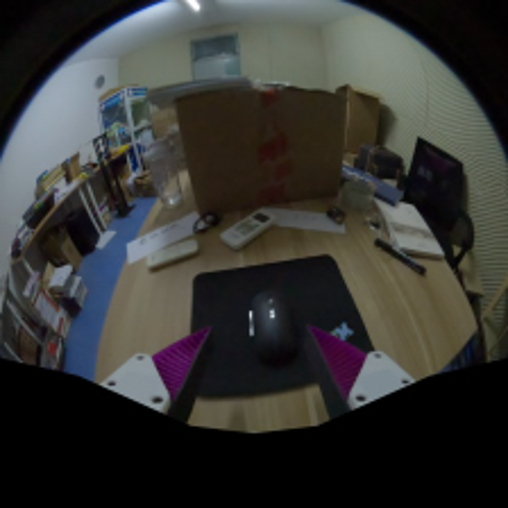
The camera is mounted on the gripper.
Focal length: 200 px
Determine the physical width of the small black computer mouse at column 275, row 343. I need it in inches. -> around 2 inches
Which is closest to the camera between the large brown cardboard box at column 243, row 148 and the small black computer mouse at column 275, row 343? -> the small black computer mouse
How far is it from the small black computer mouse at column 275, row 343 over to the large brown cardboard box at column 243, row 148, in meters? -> around 0.38 meters
